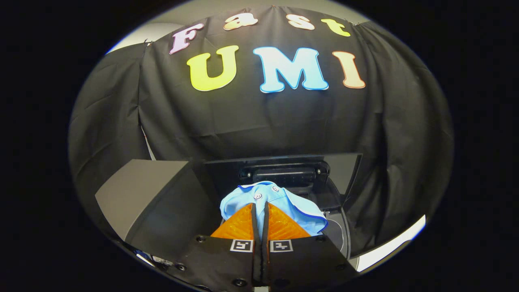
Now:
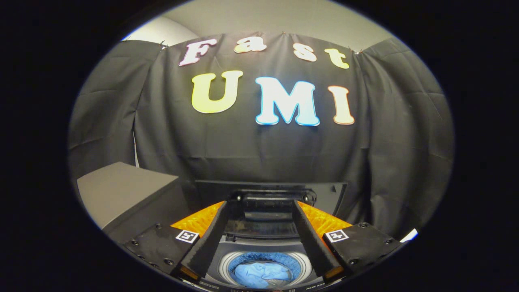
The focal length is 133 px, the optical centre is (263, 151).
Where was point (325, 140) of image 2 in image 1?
[336, 104]
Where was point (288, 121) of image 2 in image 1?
[294, 86]
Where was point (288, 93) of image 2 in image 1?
[291, 60]
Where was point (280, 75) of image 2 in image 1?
[278, 44]
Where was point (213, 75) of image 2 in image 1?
[207, 54]
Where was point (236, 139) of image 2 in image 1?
[244, 111]
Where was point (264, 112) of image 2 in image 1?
[268, 80]
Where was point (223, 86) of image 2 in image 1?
[220, 62]
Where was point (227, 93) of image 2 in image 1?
[225, 68]
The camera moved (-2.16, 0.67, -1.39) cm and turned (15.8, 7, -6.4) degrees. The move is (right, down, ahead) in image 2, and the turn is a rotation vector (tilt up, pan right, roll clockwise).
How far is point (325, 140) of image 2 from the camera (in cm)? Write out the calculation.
In image 1: (336, 104)
Lens distortion: too large to triangulate
Depth ≈ 69.2 cm
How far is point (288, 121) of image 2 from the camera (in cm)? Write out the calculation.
In image 1: (294, 86)
Lens distortion: too large to triangulate
Depth ≈ 65.4 cm
